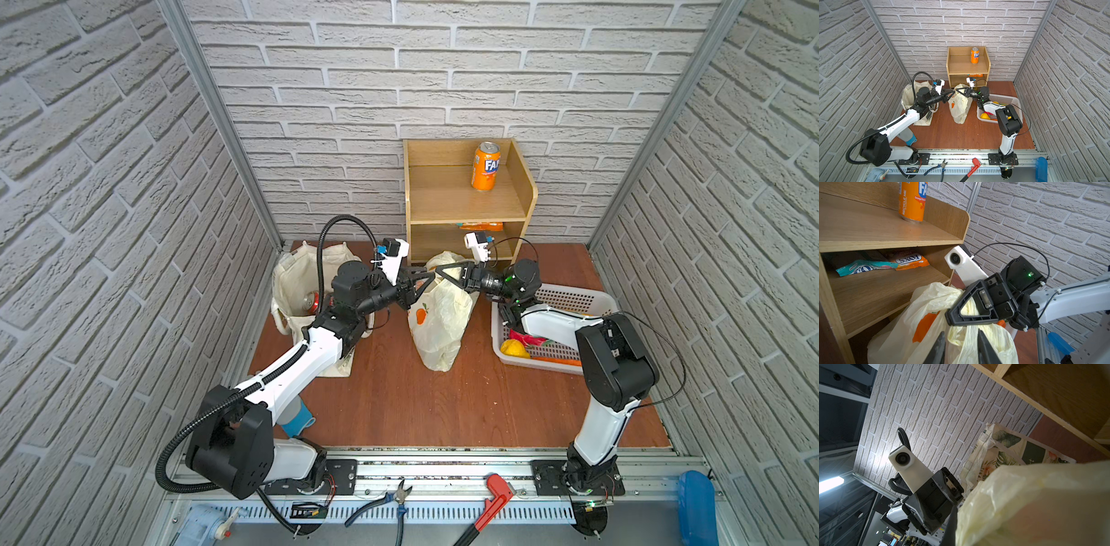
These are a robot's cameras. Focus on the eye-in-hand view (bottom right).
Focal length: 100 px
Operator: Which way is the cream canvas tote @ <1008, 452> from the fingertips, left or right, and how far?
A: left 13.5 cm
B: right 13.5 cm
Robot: B
